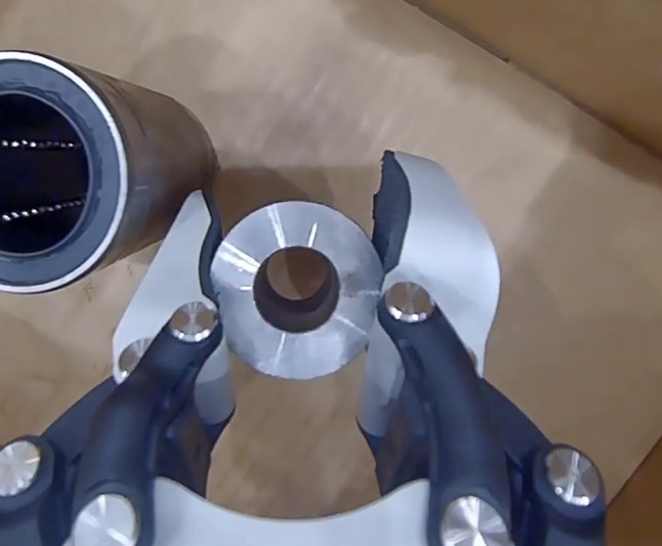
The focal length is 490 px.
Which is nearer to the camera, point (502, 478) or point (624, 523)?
point (502, 478)

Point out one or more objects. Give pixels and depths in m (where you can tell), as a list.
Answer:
- small silver metal cylinder (293,289)
- dark tube (23,170): 0.114 m

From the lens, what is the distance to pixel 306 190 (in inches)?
6.35

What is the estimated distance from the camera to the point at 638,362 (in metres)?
0.17

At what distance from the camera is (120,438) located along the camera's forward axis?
7.0 cm

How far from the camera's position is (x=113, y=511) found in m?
0.06

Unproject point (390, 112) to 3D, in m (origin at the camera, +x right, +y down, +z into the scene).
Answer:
(0.019, -0.052, 0.154)

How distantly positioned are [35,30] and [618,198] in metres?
0.21

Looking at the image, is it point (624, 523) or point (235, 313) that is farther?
point (624, 523)

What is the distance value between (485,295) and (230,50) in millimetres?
118

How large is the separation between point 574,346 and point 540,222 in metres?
0.04

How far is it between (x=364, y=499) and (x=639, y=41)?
0.545 feet

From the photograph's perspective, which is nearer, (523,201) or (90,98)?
(90,98)

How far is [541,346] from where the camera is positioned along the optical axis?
171 mm

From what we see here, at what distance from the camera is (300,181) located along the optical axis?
0.16m

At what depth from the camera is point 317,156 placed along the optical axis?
0.520 ft

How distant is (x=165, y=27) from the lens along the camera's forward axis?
0.15m

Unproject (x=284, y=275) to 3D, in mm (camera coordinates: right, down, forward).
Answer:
(-17, 0, 167)
